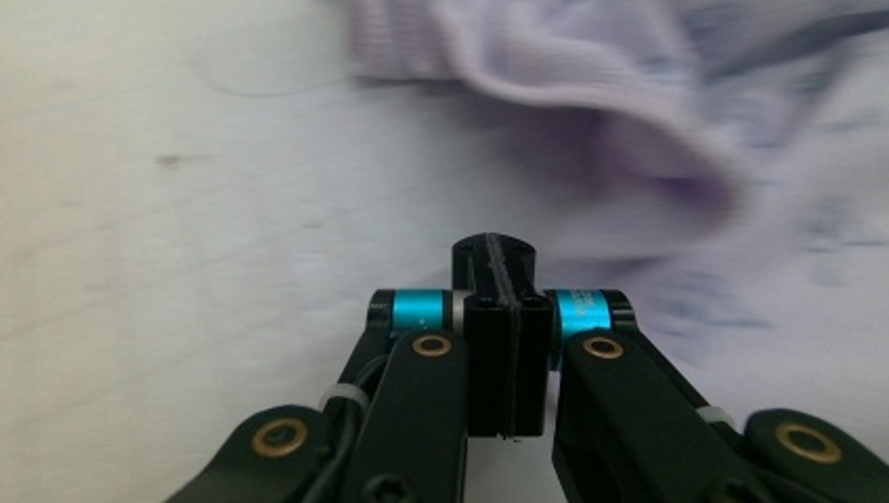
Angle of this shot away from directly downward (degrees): 33
